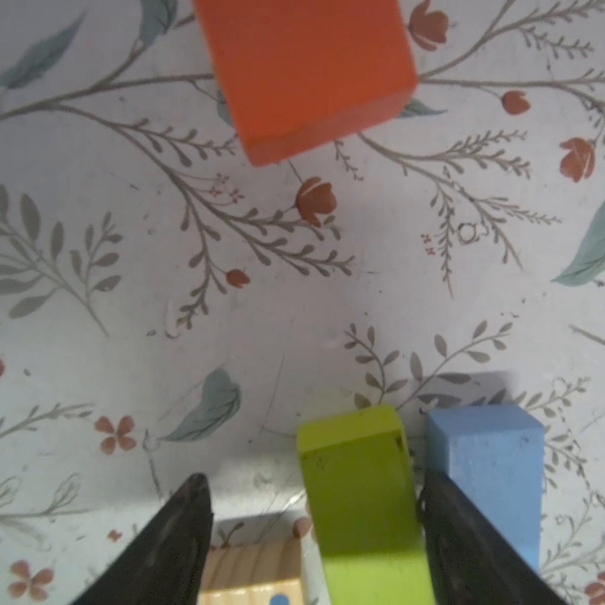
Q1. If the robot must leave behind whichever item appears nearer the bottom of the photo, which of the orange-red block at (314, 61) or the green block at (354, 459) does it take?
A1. the orange-red block

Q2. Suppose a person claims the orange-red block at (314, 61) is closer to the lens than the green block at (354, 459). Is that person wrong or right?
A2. right

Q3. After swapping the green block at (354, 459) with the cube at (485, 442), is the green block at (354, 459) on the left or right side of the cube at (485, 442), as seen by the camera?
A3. right

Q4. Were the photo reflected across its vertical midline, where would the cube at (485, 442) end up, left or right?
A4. left

